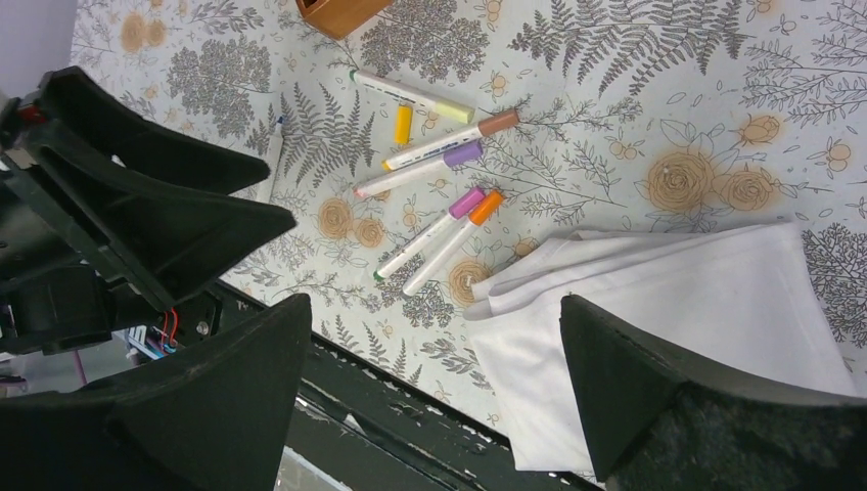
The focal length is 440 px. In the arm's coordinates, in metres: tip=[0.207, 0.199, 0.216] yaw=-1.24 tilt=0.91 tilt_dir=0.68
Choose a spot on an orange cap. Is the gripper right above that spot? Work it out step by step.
Orange cap: pixel (489, 205)
Where the gripper would land: (544, 262)
Error right in the picture ≈ -0.046 m
Error up in the picture ≈ 0.044 m
Picture right, in the arm's axes = (cos(yaw), sin(yaw)) = (cos(-1.24), sin(-1.24)) = (0.325, -0.946)
Picture up, in the arm's axes = (-sin(yaw), cos(yaw)) = (0.946, 0.325)
Move = error right · picture right + error up · picture up = -0.046 · (0.325, -0.946) + 0.044 · (0.946, 0.325) = (0.027, 0.058) m
Goal = tip + move = (0.207, 0.199) + (0.027, 0.058) = (0.234, 0.257) m
Length of the move = √(0.027² + 0.058²) = 0.064 m
Lined up (within 0.02 m)? 0.064 ≥ 0.02, so no
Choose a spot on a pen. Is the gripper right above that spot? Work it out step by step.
Pen: pixel (467, 152)
Where the gripper would land: (544, 262)
Error right in the picture ≈ -0.063 m
Error up in the picture ≈ 0.086 m
Picture right, in the arm's axes = (cos(yaw), sin(yaw)) = (cos(-1.24), sin(-1.24)) = (0.325, -0.946)
Picture up, in the arm's axes = (-sin(yaw), cos(yaw)) = (0.946, 0.325)
Move = error right · picture right + error up · picture up = -0.063 · (0.325, -0.946) + 0.086 · (0.946, 0.325) = (0.061, 0.088) m
Goal = tip + move = (0.207, 0.199) + (0.061, 0.088) = (0.268, 0.287) m
Length of the move = √(0.061² + 0.088²) = 0.107 m
Lined up (within 0.02 m)? 0.107 ≥ 0.02, so no
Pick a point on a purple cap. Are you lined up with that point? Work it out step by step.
Purple cap: pixel (461, 207)
Where the gripper would land: (544, 262)
Error right in the picture ≈ -0.069 m
Error up in the picture ≈ 0.043 m
Picture right, in the arm's axes = (cos(yaw), sin(yaw)) = (cos(-1.24), sin(-1.24)) = (0.325, -0.946)
Picture up, in the arm's axes = (-sin(yaw), cos(yaw)) = (0.946, 0.325)
Move = error right · picture right + error up · picture up = -0.069 · (0.325, -0.946) + 0.043 · (0.946, 0.325) = (0.018, 0.079) m
Goal = tip + move = (0.207, 0.199) + (0.018, 0.079) = (0.225, 0.278) m
Length of the move = √(0.018² + 0.079²) = 0.081 m
Lined up (within 0.02 m)? 0.081 ≥ 0.02, so no
